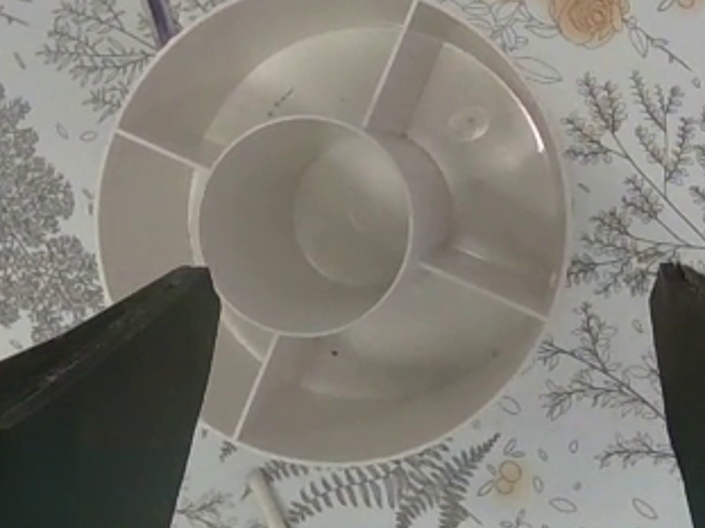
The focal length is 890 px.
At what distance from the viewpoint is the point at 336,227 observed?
347mm

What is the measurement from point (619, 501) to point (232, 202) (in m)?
0.199

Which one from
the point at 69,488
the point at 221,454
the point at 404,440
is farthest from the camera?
the point at 221,454

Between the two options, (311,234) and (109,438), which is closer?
(109,438)

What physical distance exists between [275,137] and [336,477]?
169 millimetres

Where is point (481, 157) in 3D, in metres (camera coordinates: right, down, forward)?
(0.052, -0.043, 0.351)

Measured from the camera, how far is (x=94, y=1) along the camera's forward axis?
0.383 metres

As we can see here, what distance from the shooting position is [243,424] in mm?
285

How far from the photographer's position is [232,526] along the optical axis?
1.283 feet

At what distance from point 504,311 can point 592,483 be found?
77 millimetres

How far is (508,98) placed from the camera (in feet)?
1.128

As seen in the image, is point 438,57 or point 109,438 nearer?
point 109,438

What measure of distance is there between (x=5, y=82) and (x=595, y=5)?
0.832ft

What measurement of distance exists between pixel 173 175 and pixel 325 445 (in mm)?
104

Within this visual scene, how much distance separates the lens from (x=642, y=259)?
344mm

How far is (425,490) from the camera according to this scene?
1.219 feet

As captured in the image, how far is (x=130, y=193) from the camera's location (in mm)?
296

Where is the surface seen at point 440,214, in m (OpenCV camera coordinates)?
(0.032, -0.018, 0.318)

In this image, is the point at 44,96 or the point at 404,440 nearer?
the point at 404,440

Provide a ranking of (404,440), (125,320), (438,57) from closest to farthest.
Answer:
1. (125,320)
2. (404,440)
3. (438,57)

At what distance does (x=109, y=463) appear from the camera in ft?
0.360

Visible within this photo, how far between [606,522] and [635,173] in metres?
0.139

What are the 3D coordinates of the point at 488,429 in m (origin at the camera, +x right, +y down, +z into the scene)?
(0.055, 0.066, 0.364)
